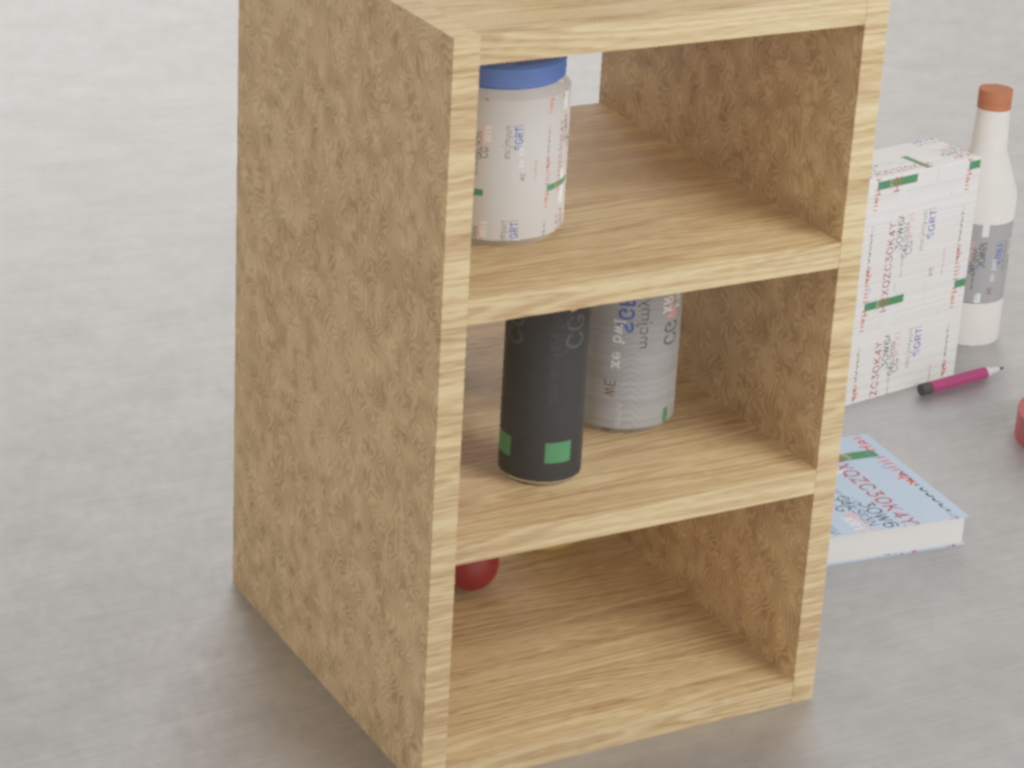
Q: 5 ft — is the bottle near x=989, y=218 closer than that to the camera?
A: no
Q: Estimate the camera's range to the can near x=544, y=396.
A: approximately 5.3 ft
Q: what is distance of the pen near x=956, y=380 to the camera
A: approximately 7.4 ft
